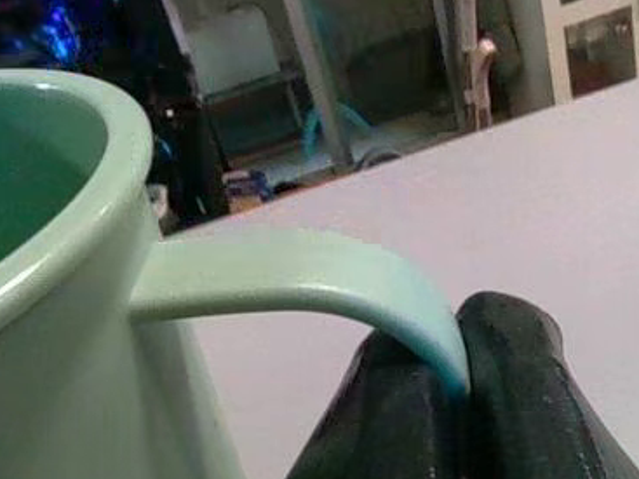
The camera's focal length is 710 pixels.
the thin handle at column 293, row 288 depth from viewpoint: 8 cm
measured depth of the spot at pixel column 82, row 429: 8 cm
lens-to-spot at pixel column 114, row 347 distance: 8 cm
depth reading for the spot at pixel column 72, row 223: 8 cm
